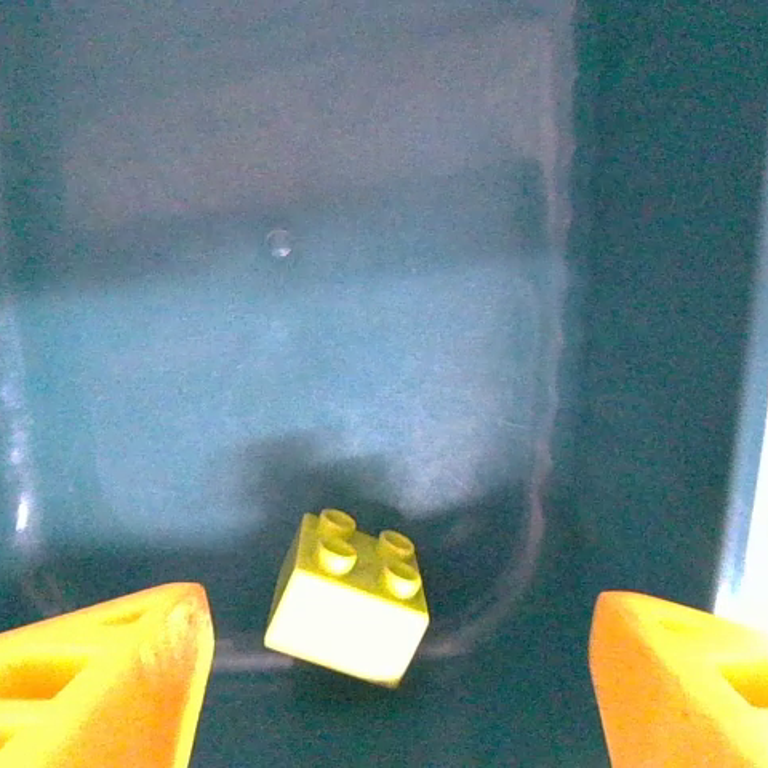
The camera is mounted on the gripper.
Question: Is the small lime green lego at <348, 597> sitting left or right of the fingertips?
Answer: Left

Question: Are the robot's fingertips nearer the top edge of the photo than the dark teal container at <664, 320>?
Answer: No

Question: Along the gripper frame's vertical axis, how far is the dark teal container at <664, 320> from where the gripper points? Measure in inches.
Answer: Up: 1.2 in

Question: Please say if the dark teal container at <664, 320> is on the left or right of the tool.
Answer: Right

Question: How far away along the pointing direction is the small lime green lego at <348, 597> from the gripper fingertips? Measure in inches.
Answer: Roughly 1.3 in

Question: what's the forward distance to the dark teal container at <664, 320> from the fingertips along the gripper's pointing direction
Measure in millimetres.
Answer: Roughly 44 mm

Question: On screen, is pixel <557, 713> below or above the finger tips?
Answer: Below

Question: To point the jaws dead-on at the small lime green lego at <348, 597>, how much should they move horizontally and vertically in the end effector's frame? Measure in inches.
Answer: Left: 0.5 in, then down: 1.1 in

